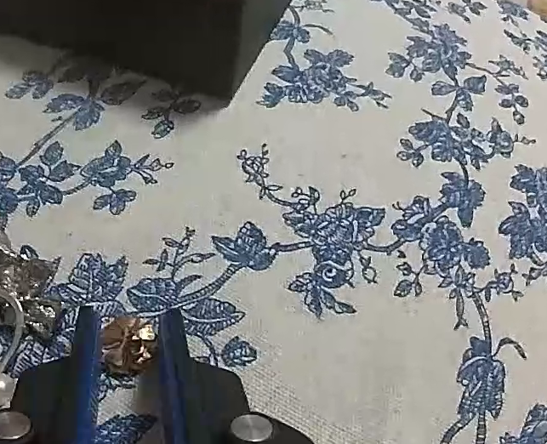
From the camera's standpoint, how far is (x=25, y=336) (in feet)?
0.397

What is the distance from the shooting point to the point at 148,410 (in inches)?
4.66

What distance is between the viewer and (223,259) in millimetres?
148

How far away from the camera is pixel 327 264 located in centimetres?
15.4

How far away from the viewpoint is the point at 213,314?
0.451 ft

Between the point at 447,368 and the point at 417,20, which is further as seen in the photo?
the point at 417,20

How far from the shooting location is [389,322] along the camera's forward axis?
0.479ft

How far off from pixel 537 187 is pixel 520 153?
1.8 cm

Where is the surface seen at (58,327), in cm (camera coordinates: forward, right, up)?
(12.4, -5.4, -2.8)

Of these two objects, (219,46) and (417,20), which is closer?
(219,46)

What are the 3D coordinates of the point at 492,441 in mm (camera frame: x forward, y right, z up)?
(130, 65, -60)

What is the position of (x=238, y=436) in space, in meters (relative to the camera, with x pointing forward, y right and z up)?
(0.080, -0.004, -0.035)

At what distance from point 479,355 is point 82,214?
0.126 metres

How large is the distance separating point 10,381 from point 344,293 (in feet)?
0.302

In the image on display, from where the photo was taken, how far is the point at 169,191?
15.9 centimetres

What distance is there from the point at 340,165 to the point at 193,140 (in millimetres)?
51

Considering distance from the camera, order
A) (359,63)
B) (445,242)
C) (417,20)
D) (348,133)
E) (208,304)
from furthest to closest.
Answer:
(417,20), (359,63), (348,133), (445,242), (208,304)

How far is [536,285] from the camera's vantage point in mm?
165

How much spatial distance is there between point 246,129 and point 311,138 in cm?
2.4

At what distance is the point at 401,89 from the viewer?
213mm

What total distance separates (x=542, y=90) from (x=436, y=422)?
187mm

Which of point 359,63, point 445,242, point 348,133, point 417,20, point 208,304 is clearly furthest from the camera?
point 417,20

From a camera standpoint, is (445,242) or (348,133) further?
(348,133)
